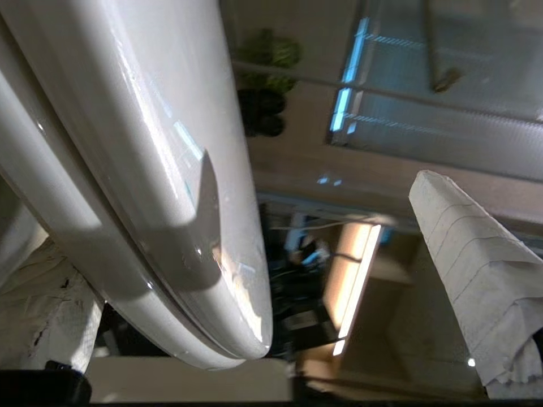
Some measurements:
Prompt: Depth reading at the point at (x=318, y=314)?
Response: 0.64 m

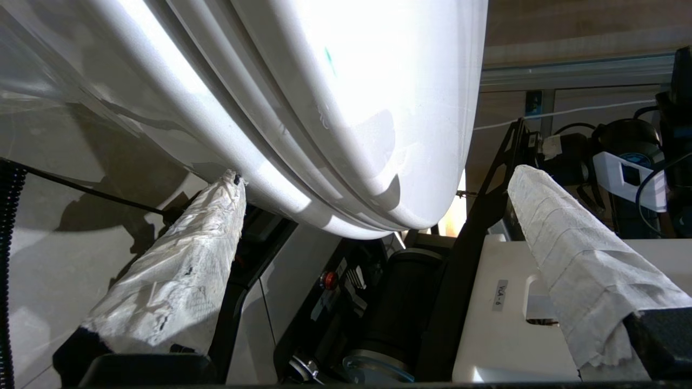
Prompt: Depth reading at the point at (x=308, y=96)?
Response: 0.10 m

